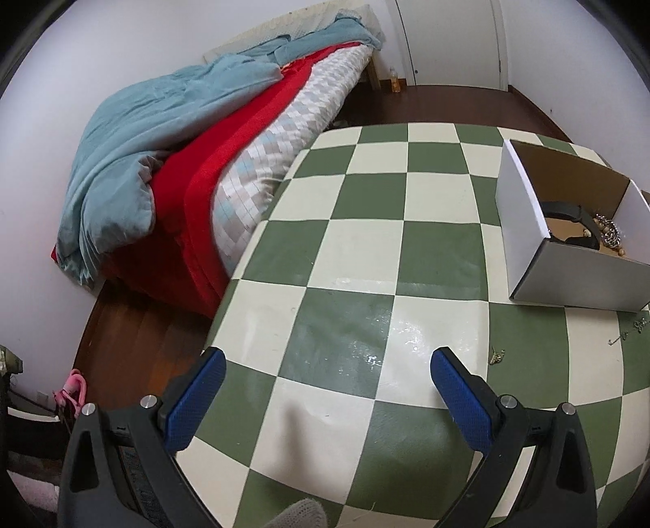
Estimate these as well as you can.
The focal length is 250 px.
Query: What's the distance from my viewpoint to the surface at x=269, y=401?
Result: 16.9 cm, roughly.
Query: Find the depth of the surface at x=271, y=440.
Result: About 15.1 cm from the camera.
Query: Tell me which of the surface at x=284, y=102 and the surface at x=454, y=394 is more distant from the lens.
Result: It's the surface at x=284, y=102.
Query: Find the real distance, not the image one, between the surface at x=271, y=440 and the surface at x=269, y=401.
Result: Just about 3.2 cm.
Query: The surface at x=298, y=479 closer than the surface at x=141, y=302? (Y/N)
Result: Y
